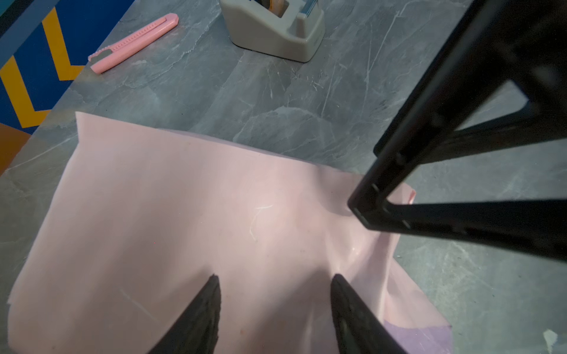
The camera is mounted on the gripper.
### Please determine the vector pointing from the gripper's fingertips to the pink cutter, with components in inches along the camera axes (x right, y up, z backward).
(-8.6, 8.7, -7.6)

